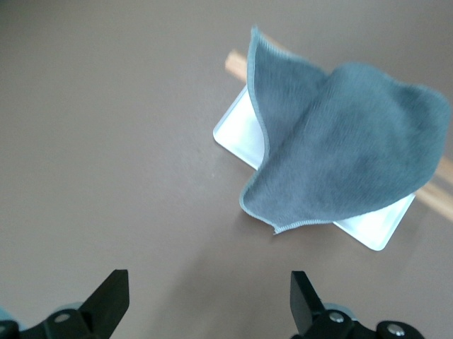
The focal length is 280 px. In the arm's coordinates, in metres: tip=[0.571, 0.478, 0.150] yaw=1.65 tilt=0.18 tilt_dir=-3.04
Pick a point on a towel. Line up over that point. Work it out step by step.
Towel: pixel (354, 135)
Spot straight below the gripper: (220, 239)
Error right in the image ≈ 0.102 m
Error up in the image ≈ 0.089 m
Image right, in the arm's axes = (cos(yaw), sin(yaw)) = (cos(1.65), sin(1.65)) = (-0.079, 0.997)
Image up, in the arm's axes = (-sin(yaw), cos(yaw)) = (-0.997, -0.079)
Move = error right × image right + error up × image up = 0.102 × (-0.079, 0.997) + 0.089 × (-0.997, -0.079) = (-0.097, 0.095) m
New position = tip + move = (0.571, 0.478) + (-0.097, 0.095) = (0.474, 0.573) m
Distance to move = √((-0.097)² + 0.095²) = 0.136 m
Lined up before the move (within 0.02 m)? 0.136 ≥ 0.02, so no
